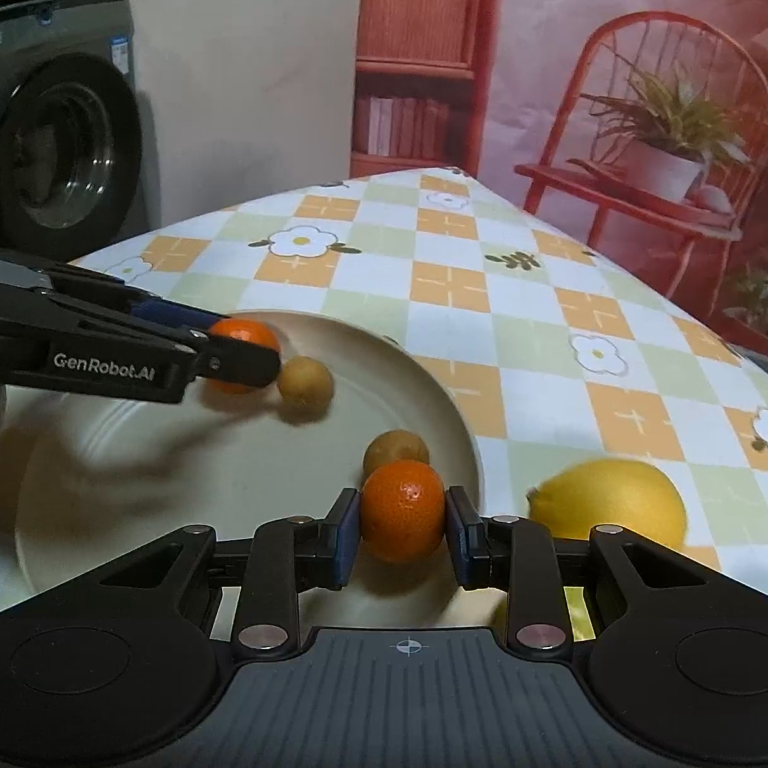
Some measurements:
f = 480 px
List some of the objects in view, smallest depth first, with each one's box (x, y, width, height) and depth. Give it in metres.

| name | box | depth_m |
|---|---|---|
| yellow lemon | [528, 458, 160, 92] | 0.150 |
| beige round plate | [16, 312, 477, 317] | 0.179 |
| small brown fruit | [363, 429, 67, 48] | 0.184 |
| small brown fruit | [277, 356, 57, 59] | 0.210 |
| potted green plant | [589, 66, 160, 136] | 0.601 |

